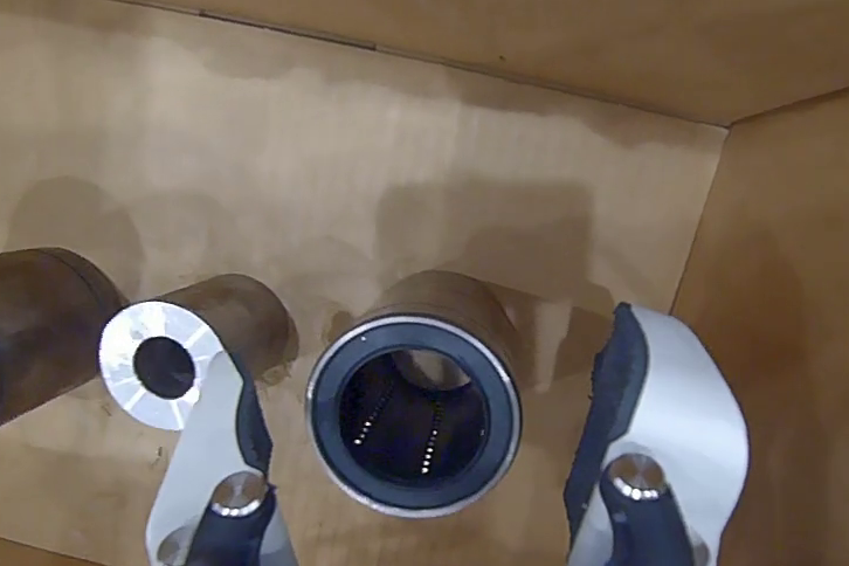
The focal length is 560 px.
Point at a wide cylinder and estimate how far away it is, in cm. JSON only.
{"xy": [414, 399], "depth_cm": 17.5}
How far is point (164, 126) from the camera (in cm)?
18.2
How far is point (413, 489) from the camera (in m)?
0.13
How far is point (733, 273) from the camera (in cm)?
14.9
